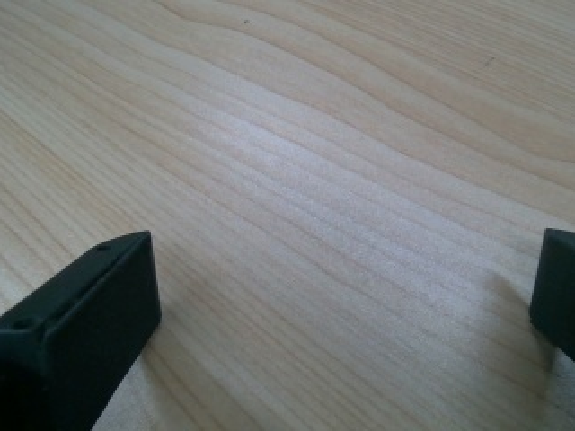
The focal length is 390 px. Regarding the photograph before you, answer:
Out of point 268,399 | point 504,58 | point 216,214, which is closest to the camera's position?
point 268,399

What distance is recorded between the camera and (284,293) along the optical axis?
0.098 meters

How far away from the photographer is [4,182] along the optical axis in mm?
118

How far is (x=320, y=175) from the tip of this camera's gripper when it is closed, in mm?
19

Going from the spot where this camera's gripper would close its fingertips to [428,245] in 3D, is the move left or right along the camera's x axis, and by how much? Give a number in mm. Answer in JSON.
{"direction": "right", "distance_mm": 24}

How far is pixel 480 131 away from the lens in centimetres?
11.8

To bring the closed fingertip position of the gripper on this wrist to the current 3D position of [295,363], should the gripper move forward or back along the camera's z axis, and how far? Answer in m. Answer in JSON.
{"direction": "back", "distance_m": 0.022}

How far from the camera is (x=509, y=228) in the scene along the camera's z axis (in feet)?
0.337

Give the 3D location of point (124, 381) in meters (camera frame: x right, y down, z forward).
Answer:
(-0.037, 0.038, 0.091)

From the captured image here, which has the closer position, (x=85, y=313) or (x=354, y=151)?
(x=85, y=313)

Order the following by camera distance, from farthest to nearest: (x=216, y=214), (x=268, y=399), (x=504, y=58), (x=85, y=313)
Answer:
(x=504, y=58) → (x=216, y=214) → (x=268, y=399) → (x=85, y=313)

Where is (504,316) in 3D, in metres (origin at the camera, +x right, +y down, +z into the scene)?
(0.053, 0.025, 0.092)

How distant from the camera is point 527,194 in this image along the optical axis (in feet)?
0.352

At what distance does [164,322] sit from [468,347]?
0.239 feet

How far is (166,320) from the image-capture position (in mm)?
97

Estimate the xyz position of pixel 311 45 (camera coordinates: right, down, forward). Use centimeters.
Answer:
(0.9, -6.1, 13.9)

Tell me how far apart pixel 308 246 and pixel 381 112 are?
2.05 inches

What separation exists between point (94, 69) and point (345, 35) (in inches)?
3.54

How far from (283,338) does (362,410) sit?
0.077 feet

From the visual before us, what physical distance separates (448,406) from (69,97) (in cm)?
14.4

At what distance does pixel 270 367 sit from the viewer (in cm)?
9.0

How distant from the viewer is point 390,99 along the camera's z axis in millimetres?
126

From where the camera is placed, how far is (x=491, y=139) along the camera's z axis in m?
0.116

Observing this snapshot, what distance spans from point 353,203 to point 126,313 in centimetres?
6.3

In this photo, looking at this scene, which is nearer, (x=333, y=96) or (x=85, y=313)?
(x=85, y=313)

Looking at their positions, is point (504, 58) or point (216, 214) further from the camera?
point (504, 58)

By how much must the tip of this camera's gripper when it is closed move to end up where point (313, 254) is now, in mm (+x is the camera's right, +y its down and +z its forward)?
(-7, 4, -9)
